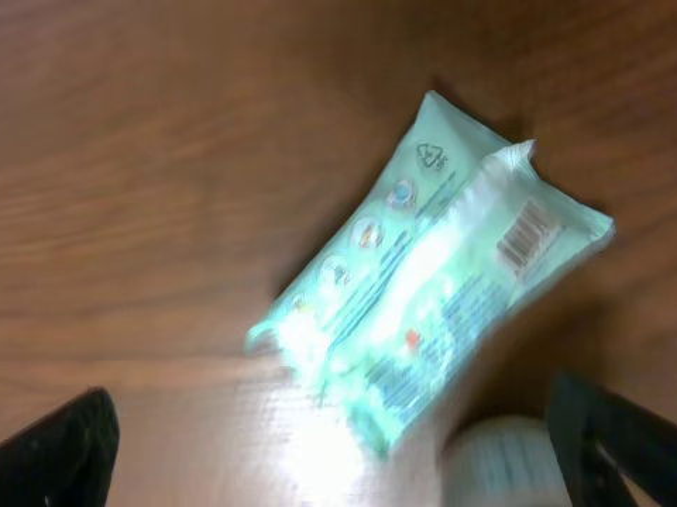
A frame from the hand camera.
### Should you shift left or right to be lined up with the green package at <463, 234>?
Right, that's it.

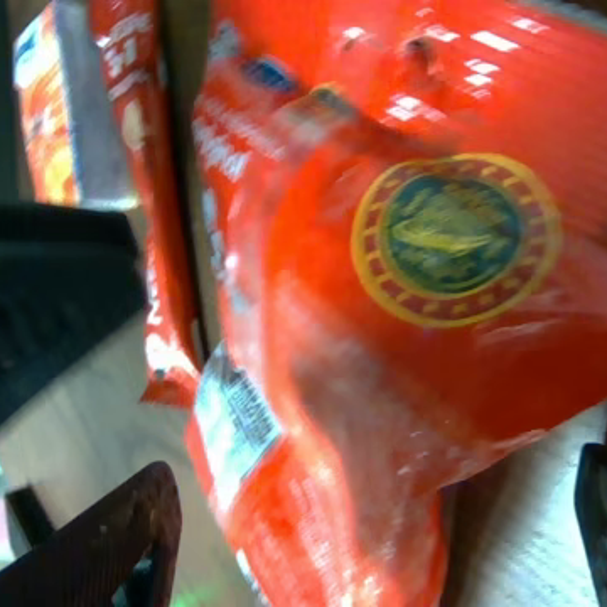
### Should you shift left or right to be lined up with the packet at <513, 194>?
Right, that's it.

